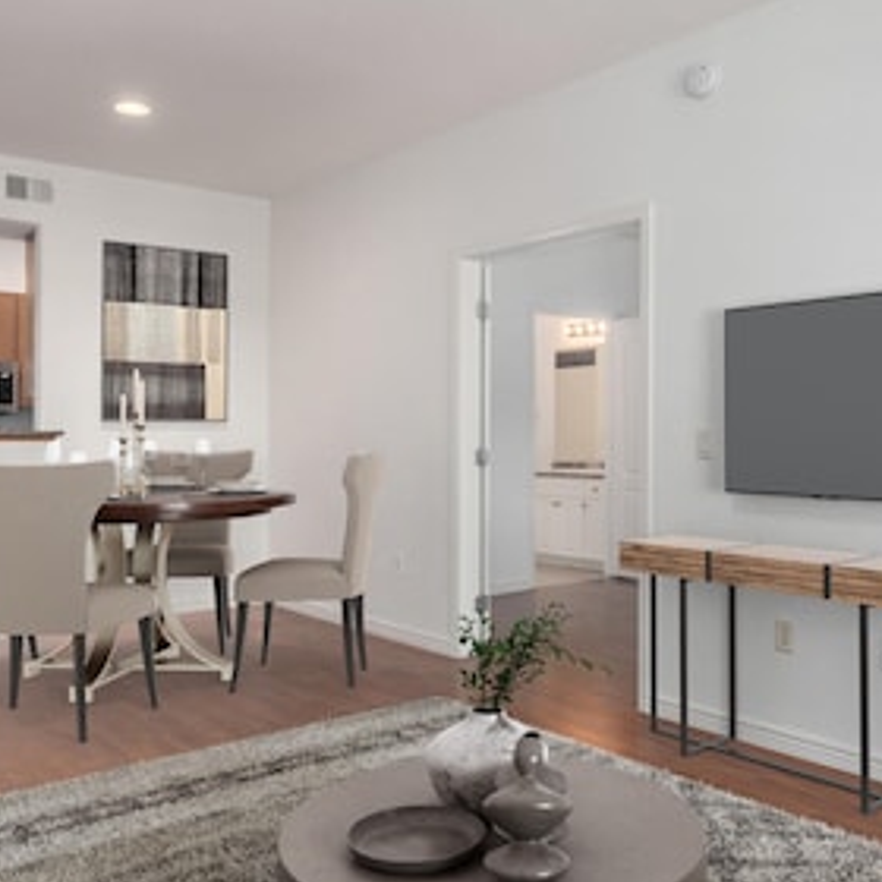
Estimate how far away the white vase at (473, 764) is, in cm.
220.9
